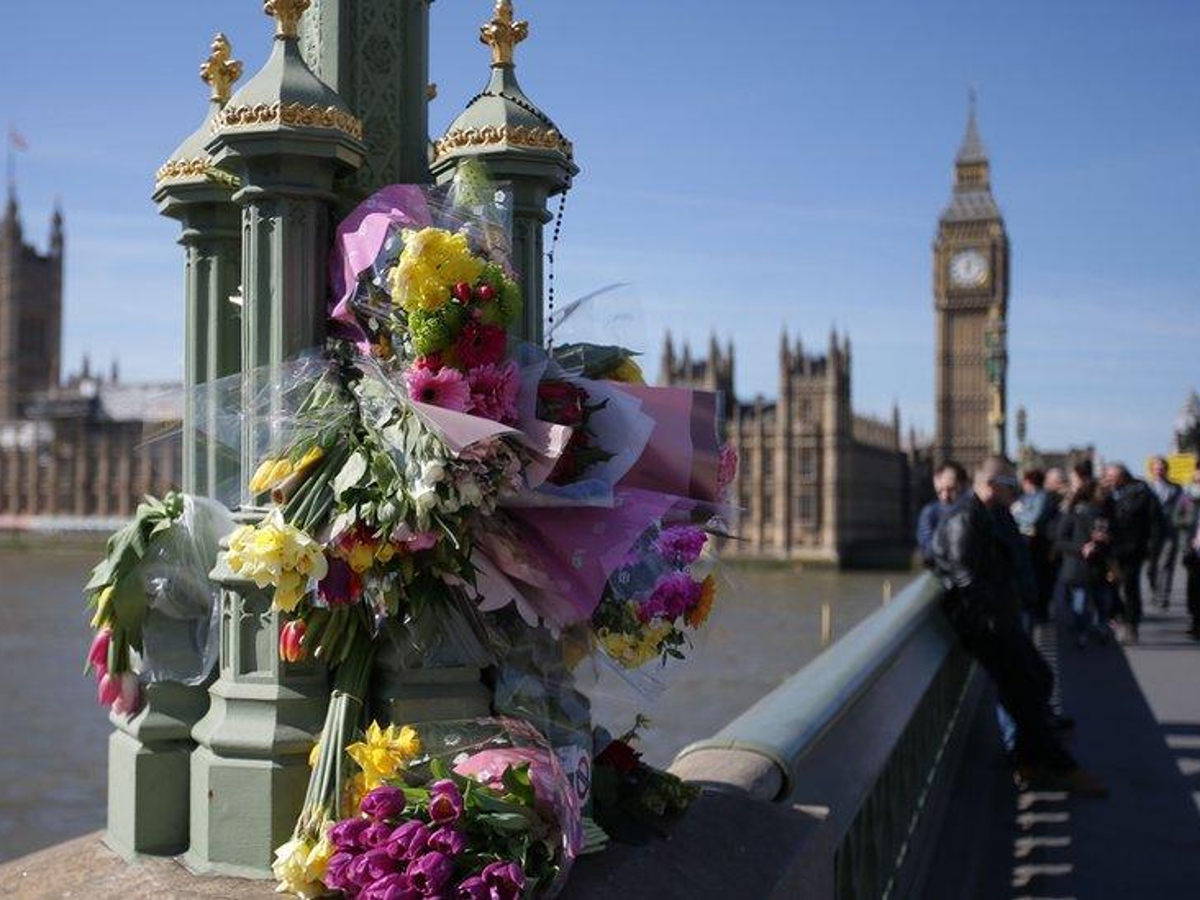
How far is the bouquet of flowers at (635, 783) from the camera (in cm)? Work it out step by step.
Opposite edges: (606, 737), (670, 825)
Real size ≈ 23.6 cm
Apparent size = √((670 − 606)² + (825 − 737)²) = 109 px
Focal length ≈ 1370 px
Depth = focal length × real size ÷ apparent size = 1370 × 23.6 ÷ 109 = 296.6 cm
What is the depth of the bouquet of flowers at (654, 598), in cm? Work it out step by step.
Opposite edges: (703, 527), (616, 667)
Real size ≈ 35.5 cm
Apparent size = √((703 − 616)² + (667 − 527)²) = 165 px
Depth = focal length × real size ÷ apparent size = 1370 × 35.5 ÷ 165 = 294.8 cm
